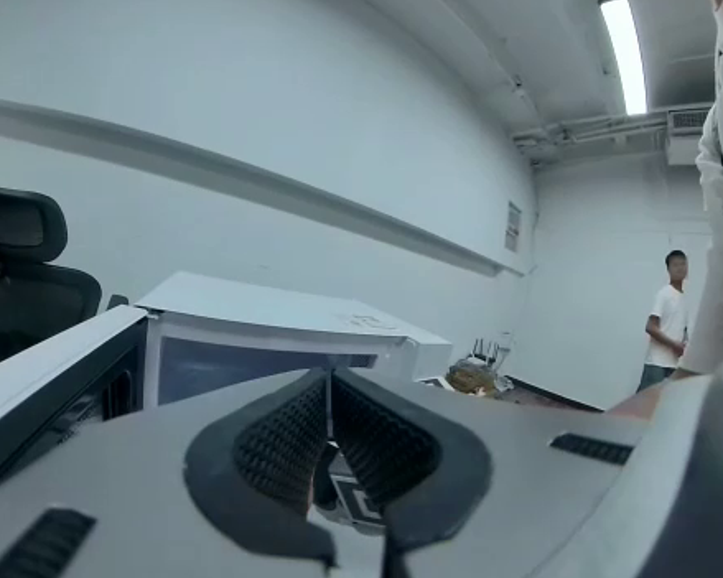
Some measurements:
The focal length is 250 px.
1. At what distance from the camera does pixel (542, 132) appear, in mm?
2172 mm from the camera.
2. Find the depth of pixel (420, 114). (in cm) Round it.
Roughly 158 cm from the viewpoint.
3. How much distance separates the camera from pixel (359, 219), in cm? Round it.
It's 161 cm away.
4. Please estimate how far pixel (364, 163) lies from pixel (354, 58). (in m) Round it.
I get 0.74 m.
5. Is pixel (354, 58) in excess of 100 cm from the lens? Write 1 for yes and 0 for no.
1
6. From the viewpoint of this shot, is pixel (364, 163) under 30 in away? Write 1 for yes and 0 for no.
0
